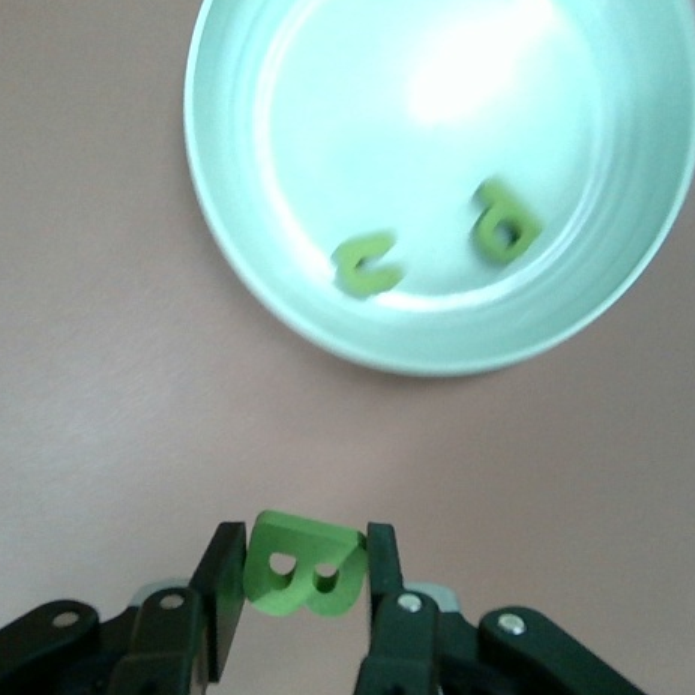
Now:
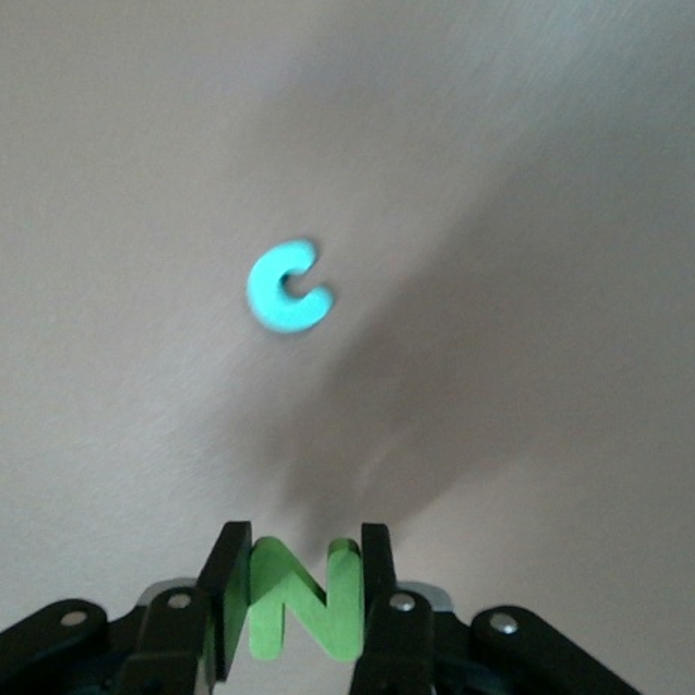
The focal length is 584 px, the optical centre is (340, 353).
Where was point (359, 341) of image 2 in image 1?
out of view
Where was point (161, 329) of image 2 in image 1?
out of view
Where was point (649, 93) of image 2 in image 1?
[1, 327]
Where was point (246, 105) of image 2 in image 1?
out of view
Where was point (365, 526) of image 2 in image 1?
on the gripper
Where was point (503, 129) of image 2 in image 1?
out of view
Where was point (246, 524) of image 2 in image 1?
on the gripper
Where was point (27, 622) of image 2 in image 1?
on the gripper
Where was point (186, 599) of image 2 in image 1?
on the gripper
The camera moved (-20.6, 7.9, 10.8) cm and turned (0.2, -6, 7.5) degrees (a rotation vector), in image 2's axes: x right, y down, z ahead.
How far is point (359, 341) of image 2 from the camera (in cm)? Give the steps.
Same point in image 1: out of view, so can't triangulate
Depth ~ 17.3 cm
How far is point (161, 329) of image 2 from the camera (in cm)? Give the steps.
Same point in image 1: out of view, so can't triangulate
Depth ~ 17.6 cm
